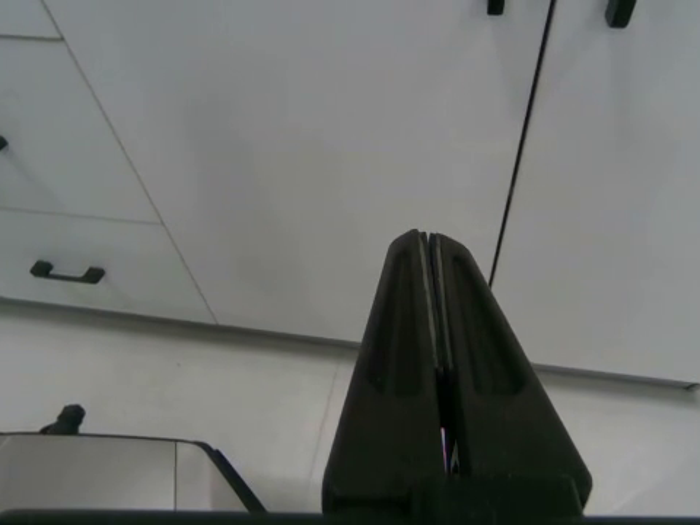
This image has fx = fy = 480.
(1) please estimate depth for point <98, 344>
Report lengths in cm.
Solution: approx. 86.7 centimeters
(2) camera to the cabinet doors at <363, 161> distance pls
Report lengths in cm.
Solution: approx. 44.4 centimeters
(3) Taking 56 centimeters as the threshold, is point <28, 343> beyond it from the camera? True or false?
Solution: true
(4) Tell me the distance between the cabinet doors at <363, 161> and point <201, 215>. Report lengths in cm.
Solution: approx. 21.3 centimeters
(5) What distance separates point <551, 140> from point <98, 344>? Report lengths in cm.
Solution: approx. 81.0 centimeters
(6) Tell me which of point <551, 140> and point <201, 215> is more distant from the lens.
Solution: point <201, 215>
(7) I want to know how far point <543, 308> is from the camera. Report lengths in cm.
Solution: approx. 57.2 centimeters
